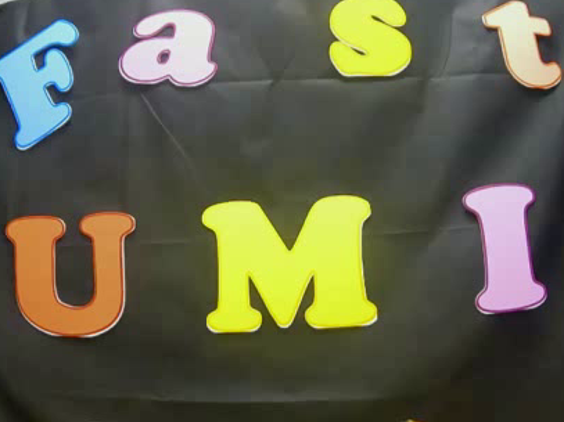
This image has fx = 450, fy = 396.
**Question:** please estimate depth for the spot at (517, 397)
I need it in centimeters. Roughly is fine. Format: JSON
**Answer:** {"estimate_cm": 76}

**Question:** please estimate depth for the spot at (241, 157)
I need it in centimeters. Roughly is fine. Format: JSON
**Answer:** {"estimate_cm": 85}

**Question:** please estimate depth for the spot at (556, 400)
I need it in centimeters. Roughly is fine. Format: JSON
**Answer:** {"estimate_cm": 72}

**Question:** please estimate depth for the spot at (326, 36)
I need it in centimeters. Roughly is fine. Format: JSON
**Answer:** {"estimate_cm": 87}

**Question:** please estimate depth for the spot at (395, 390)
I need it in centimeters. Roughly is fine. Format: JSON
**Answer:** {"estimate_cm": 79}

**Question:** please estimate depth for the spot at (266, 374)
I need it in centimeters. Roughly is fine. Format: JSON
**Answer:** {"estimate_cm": 80}

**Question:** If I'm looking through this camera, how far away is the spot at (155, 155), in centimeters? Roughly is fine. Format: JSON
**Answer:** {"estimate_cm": 85}

